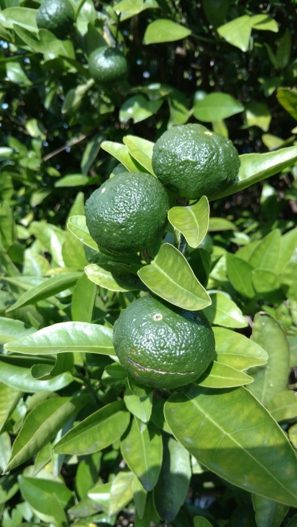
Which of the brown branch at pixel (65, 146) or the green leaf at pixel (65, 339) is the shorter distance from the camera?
the green leaf
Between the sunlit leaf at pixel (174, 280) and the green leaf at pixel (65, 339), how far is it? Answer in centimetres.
about 7.4 cm
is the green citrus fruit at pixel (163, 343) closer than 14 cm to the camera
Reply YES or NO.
NO
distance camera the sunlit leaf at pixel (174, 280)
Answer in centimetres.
about 30.0 cm
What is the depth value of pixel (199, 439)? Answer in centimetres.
about 29.5 cm
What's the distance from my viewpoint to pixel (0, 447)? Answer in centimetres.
about 42.3 cm
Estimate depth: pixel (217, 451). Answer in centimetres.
about 29.0 cm
